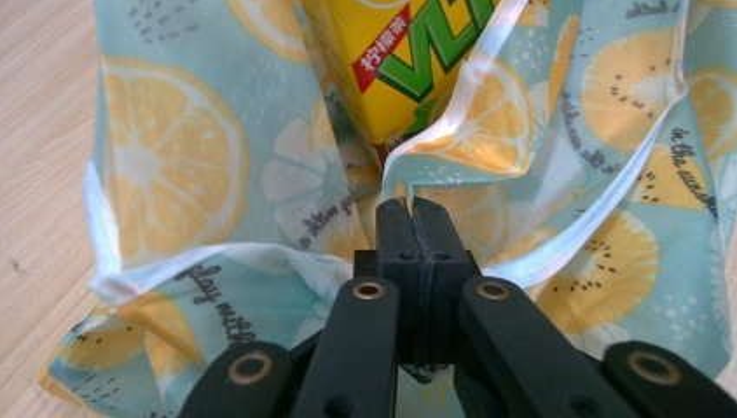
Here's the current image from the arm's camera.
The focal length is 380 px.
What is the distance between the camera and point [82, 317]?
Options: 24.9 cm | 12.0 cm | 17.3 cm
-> 17.3 cm
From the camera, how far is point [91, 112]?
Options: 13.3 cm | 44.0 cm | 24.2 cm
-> 24.2 cm
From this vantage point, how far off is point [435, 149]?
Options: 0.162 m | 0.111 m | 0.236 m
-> 0.111 m
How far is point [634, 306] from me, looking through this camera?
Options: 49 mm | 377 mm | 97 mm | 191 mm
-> 97 mm
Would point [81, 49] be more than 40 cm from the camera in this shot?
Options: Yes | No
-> No
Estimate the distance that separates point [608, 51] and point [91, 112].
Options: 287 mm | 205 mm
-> 287 mm
